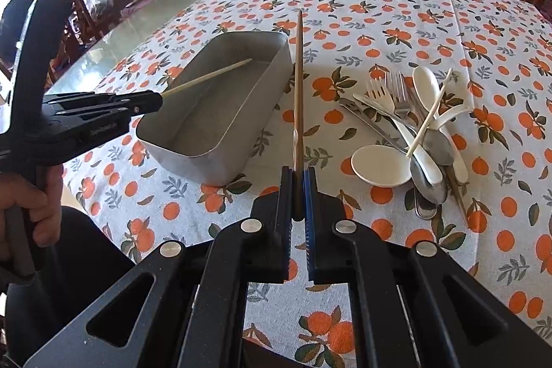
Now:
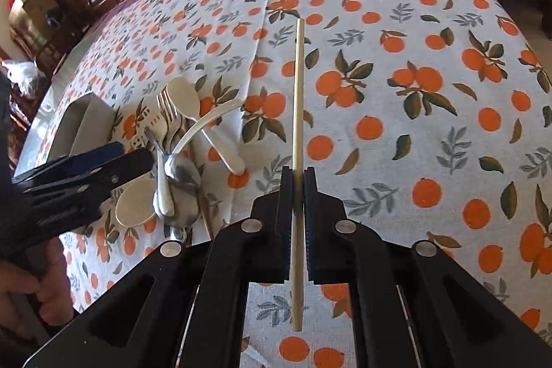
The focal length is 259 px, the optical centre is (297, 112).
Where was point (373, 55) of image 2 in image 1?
[544, 111]
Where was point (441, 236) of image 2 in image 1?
out of view
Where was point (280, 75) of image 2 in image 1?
[493, 101]
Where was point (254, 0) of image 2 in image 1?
[446, 31]
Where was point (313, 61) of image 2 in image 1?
[512, 100]
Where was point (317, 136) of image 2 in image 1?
[525, 151]
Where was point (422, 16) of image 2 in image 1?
out of view
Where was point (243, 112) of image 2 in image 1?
[472, 118]
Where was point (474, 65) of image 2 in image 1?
out of view
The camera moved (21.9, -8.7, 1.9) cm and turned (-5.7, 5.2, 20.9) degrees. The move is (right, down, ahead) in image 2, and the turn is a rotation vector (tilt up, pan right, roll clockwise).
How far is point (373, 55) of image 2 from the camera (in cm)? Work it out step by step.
Same point in image 1: (544, 111)
Lens distortion: too large to triangulate
Depth by eye: about 23.5 cm
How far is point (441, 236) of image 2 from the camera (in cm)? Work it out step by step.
Same point in image 1: out of view, so can't triangulate
Depth by eye: about 13.6 cm
